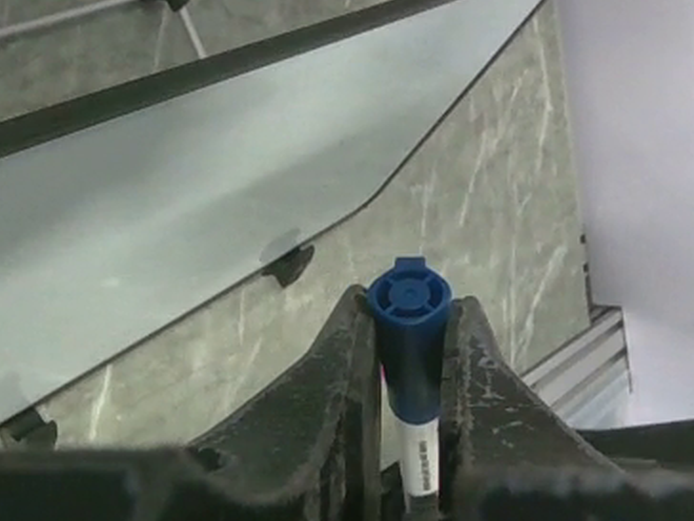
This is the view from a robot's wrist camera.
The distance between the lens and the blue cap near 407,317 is 0.125m.
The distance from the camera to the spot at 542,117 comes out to 0.702m.
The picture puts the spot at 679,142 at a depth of 0.725m.
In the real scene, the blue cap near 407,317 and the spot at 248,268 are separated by 0.309m, point to point.
